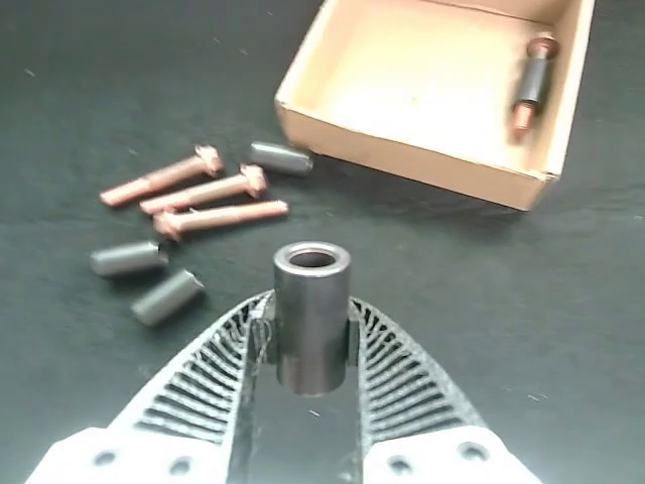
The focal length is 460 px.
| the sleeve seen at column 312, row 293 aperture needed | 2cm |
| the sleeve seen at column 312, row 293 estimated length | 4cm |
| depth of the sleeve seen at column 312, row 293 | 11cm |
